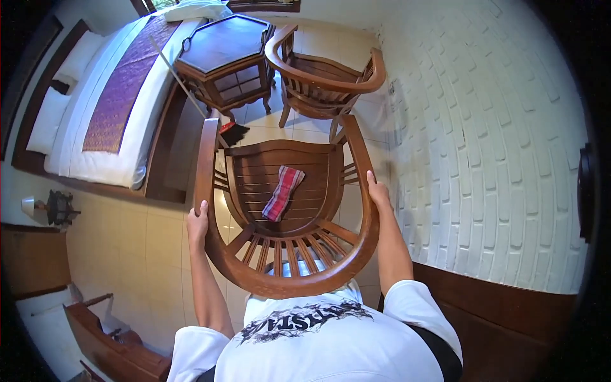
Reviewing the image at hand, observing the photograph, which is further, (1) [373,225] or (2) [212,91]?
(2) [212,91]

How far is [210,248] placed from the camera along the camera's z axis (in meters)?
0.49

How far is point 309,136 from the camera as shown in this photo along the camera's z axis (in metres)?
1.39

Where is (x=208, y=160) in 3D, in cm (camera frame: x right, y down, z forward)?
(-27.5, -10.6, 59.5)

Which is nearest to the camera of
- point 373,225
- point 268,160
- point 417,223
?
point 373,225

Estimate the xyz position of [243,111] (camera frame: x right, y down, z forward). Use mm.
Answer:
(-386, -645, 1436)

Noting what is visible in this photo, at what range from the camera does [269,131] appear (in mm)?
1408

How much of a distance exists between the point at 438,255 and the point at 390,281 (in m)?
0.70

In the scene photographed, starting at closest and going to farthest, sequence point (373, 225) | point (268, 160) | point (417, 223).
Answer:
point (373, 225) → point (268, 160) → point (417, 223)

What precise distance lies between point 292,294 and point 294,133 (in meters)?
1.16

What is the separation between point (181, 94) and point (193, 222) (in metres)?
0.98

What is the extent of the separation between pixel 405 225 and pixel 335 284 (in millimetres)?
904

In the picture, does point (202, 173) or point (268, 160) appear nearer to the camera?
point (202, 173)

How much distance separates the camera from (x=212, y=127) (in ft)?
2.06

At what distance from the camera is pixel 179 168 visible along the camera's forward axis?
1157 mm

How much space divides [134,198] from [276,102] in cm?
121.0

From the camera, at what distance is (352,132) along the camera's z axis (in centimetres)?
67.2

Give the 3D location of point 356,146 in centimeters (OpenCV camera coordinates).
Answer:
(22.7, -16.2, 65.2)

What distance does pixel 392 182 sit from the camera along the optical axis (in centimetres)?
134.5

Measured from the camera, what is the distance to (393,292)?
0.31 m

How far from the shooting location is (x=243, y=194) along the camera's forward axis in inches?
35.16

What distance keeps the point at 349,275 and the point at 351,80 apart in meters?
1.06
